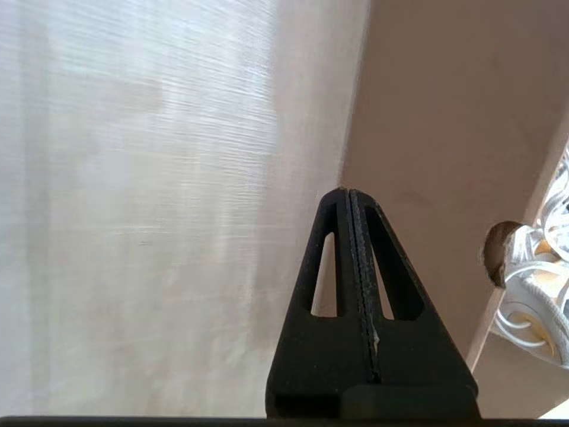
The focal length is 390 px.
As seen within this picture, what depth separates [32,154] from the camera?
0.523 ft

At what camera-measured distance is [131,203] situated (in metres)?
0.184

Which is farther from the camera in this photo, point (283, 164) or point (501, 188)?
point (283, 164)

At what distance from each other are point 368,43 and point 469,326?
0.492 feet

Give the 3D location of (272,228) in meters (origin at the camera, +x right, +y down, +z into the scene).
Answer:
(-0.007, 0.008, 0.226)

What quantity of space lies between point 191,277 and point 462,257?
0.456ft

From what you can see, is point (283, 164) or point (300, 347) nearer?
point (300, 347)

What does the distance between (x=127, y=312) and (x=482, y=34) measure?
0.208 metres

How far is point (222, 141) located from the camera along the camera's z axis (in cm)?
19.2

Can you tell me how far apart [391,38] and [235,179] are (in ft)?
0.348

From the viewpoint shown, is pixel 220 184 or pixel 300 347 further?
pixel 220 184

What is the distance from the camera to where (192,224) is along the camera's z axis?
0.663 feet

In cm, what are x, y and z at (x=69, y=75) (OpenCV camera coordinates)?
(-8.2, -5.3, 15.5)

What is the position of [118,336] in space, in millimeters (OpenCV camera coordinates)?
(-86, 65, 208)

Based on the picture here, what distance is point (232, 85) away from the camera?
18.4 centimetres

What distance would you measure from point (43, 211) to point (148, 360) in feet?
0.335

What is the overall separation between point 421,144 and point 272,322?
0.489 ft

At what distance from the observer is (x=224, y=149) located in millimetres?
194

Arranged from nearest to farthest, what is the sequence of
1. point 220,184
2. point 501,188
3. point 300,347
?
point 300,347
point 501,188
point 220,184

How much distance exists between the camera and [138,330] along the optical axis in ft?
0.695

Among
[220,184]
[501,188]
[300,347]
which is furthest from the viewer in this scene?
[220,184]

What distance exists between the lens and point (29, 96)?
0.498ft

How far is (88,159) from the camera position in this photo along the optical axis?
169 millimetres
